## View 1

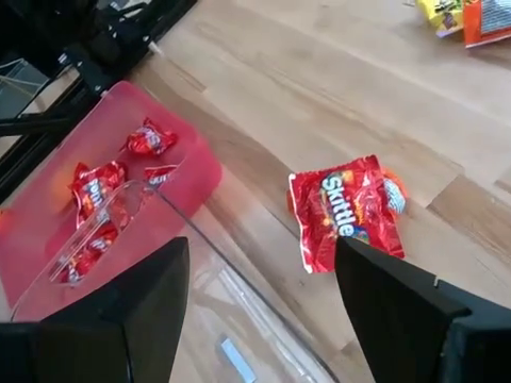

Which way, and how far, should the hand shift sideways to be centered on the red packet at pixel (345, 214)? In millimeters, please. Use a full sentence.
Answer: For the fingers to line up with the red packet at pixel (345, 214), the hand should shift 73 mm right.
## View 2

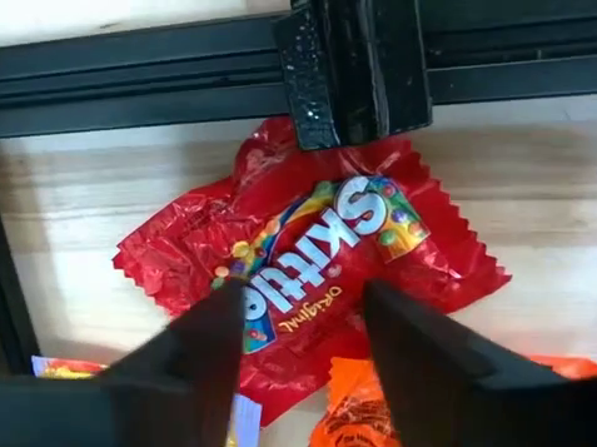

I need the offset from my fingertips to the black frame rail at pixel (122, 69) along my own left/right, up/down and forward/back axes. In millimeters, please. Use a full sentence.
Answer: Relative to the gripper's fingertips, the black frame rail at pixel (122, 69) is positioned 43 mm left, 58 mm up and 2 mm back.
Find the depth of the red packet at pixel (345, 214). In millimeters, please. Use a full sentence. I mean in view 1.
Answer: Measured from the camera, the red packet at pixel (345, 214) is 261 mm away.
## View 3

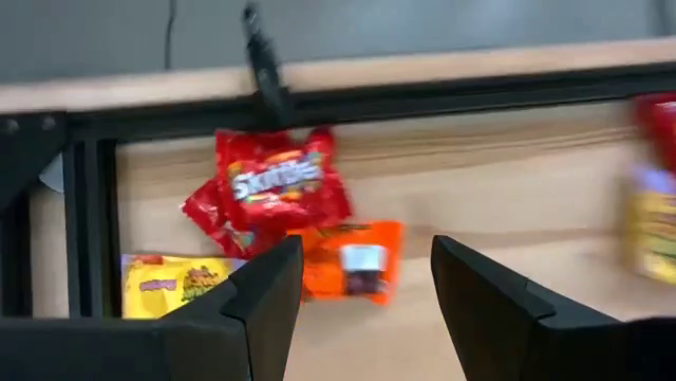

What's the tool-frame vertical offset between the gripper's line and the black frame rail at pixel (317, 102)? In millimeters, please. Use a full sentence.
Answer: Relative to where the jaws point in the wrist view, the black frame rail at pixel (317, 102) is 35 mm up.
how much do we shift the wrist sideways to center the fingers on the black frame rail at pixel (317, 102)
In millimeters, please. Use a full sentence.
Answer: Laterally, the black frame rail at pixel (317, 102) lies away from the gripper tips by 25 mm left.
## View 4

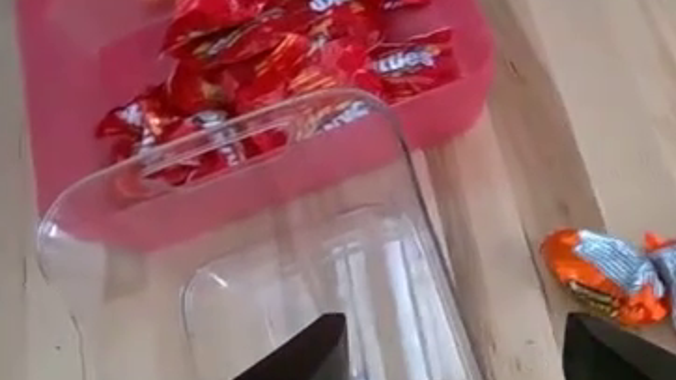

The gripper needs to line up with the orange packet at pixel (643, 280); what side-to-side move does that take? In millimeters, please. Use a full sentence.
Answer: The side offset from the fingertips to the orange packet at pixel (643, 280) works out to 108 mm right.
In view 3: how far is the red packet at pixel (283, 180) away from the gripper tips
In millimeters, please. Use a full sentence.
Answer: From the fingertips, the distance to the red packet at pixel (283, 180) comes to 108 mm.
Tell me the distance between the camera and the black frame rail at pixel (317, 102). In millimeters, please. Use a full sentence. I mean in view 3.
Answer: The black frame rail at pixel (317, 102) has a depth from the camera of 219 mm.
